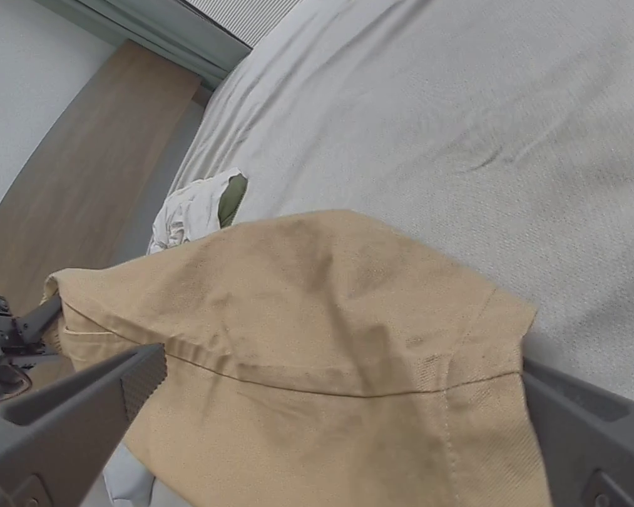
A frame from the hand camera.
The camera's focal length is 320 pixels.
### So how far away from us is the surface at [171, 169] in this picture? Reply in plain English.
The surface at [171, 169] has a depth from the camera of 46.1 inches.

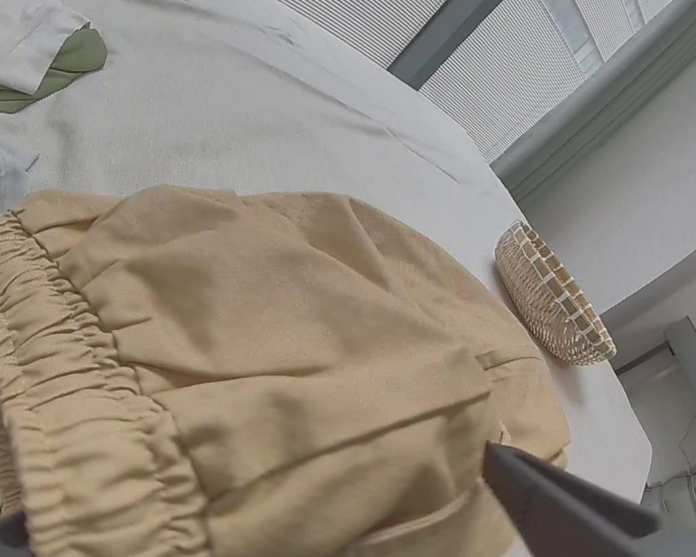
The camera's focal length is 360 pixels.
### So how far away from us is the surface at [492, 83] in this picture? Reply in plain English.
The surface at [492, 83] has a depth from the camera of 53.9 inches.

